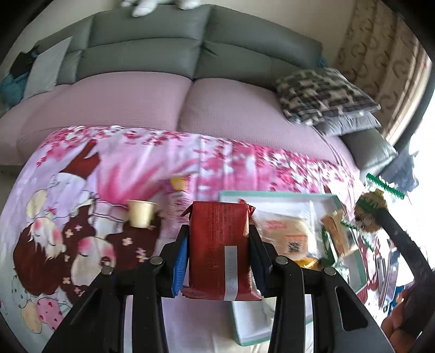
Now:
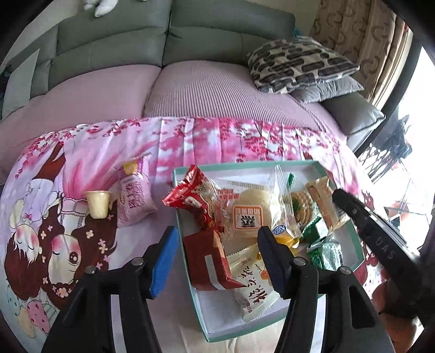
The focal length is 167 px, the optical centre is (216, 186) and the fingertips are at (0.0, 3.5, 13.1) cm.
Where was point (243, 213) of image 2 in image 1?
[290, 240]
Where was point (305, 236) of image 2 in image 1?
[321, 260]
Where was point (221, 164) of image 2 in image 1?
[261, 192]
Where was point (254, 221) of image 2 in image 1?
[300, 247]
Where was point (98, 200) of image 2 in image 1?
[142, 210]
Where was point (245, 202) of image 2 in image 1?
[290, 230]
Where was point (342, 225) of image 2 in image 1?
[352, 253]
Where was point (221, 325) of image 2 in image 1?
[250, 332]
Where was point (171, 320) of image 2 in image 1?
[206, 328]
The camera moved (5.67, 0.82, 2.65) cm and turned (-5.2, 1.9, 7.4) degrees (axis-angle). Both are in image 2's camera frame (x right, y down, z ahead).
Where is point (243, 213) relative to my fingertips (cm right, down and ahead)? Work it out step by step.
In image 1: (290, 240)
Lens distortion: too large to triangulate
Estimated depth ~ 16.5 cm
Right of the camera = (x - centre x) * depth / focal length = (243 - 216) * 16.5 / 167 = 2.7 cm
Down from the camera = (y - centre y) * depth / focal length = (213 - 186) * 16.5 / 167 = 2.7 cm
From the fingertips = (right, down, depth) - fingertips = (2.7, 2.7, 16.5) - (0.0, 3.5, 13.1) = (2.7, -0.8, 3.4) cm
Would the fingertips close on that exact spot? no
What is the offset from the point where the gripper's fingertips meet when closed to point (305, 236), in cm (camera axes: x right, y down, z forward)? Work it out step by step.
In image 1: (321, 260)
Lens distortion: too large to triangulate
Estimated depth ~ 21.5 cm
Right of the camera ~ 13.2 cm
Down from the camera ~ 7.4 cm
From the fingertips = (right, down, depth) - fingertips = (13.2, 7.4, 21.5) - (0.0, 3.5, 13.1) = (13.2, 3.9, 8.4) cm
Would the fingertips close on that exact spot? no
